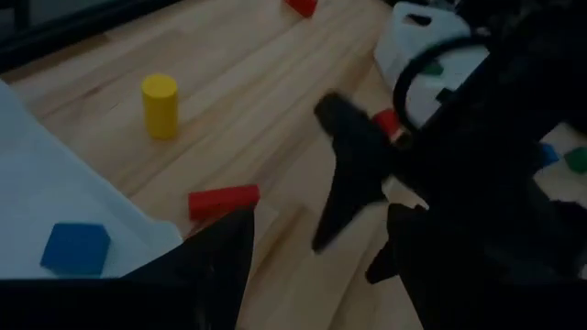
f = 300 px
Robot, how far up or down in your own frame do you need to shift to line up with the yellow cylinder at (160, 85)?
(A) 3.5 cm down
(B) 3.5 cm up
B
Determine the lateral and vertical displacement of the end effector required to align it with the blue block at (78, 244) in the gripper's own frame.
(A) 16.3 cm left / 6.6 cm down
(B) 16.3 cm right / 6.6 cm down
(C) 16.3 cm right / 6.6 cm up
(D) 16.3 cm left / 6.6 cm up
A
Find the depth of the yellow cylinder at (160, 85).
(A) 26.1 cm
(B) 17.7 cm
A
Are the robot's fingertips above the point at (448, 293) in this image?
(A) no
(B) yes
B
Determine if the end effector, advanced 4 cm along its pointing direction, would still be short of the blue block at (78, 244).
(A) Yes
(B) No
A
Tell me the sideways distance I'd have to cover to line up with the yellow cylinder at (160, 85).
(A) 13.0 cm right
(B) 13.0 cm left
B
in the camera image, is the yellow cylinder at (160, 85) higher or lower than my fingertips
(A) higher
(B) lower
A
